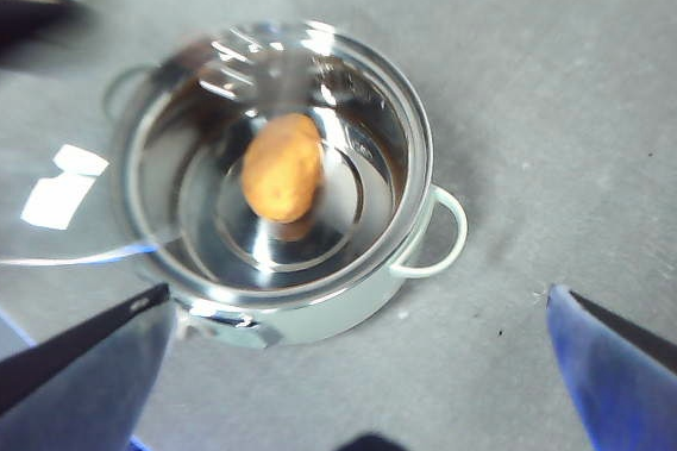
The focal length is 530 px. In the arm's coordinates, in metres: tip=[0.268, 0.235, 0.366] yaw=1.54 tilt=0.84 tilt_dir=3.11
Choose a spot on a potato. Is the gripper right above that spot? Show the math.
Potato: pixel (283, 156)
Spot straight below the gripper: (353, 415)
Offset right in the image ≈ -0.059 m
Offset up in the image ≈ 0.178 m
Image right, in the arm's axes = (cos(yaw), sin(yaw)) = (cos(1.54), sin(1.54)) = (0.031, 1.000)
Image up, in the arm's axes = (-sin(yaw), cos(yaw)) = (-1.000, 0.031)
Move = offset right × image right + offset up × image up = -0.059 × (0.031, 1.000) + 0.178 × (-1.000, 0.031) = (-0.180, -0.053) m
Target = tip + move = (0.268, 0.235) + (-0.180, -0.053) = (0.088, 0.182) m
Distance to move = √((-0.180)² + (-0.053)²) = 0.188 m
Lined up (within 0.02 m)? 0.188 ≥ 0.02, so no
